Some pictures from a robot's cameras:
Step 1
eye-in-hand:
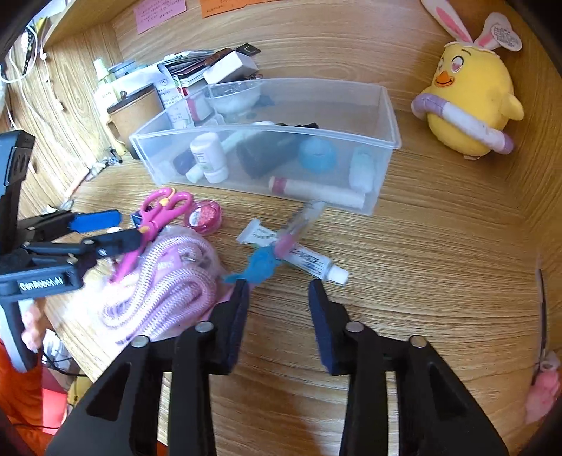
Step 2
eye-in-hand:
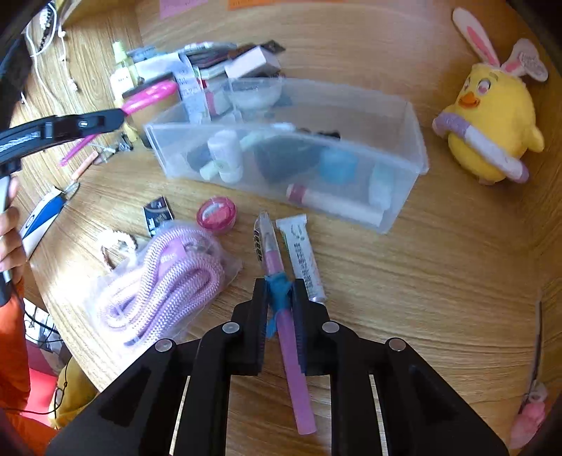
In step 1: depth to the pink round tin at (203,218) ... 0.18 m.
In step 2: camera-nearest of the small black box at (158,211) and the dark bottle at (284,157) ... The dark bottle.
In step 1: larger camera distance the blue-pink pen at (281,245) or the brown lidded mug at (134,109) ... The brown lidded mug.
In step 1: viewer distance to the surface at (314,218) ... 0.17 m.
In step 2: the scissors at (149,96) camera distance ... 0.13 m.
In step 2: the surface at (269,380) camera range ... 0.11 m.
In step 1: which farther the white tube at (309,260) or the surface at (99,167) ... The surface at (99,167).
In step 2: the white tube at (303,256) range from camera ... 0.15 m.
